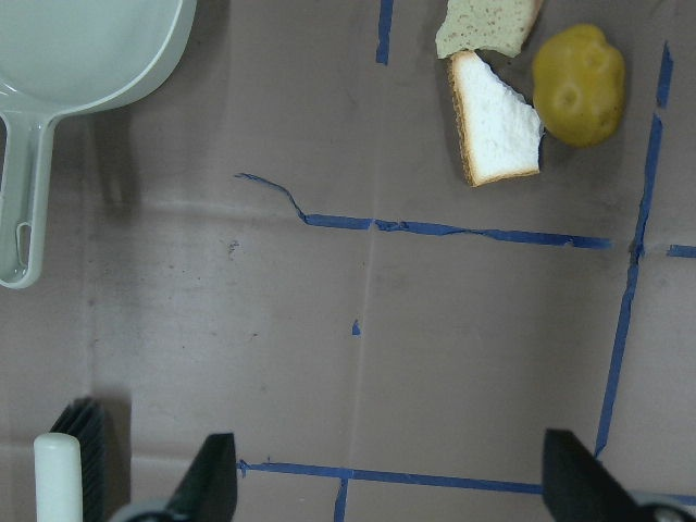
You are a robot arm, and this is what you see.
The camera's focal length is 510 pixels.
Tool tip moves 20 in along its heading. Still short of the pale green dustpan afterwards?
No.
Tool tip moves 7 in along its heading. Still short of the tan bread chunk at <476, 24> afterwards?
Yes.
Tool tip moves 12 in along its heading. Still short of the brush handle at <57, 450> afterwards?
No.
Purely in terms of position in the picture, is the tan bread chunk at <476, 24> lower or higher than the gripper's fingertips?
Higher.
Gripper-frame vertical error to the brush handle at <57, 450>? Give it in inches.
5.1 in down.
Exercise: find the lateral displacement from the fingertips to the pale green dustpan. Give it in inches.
9.6 in to the left.
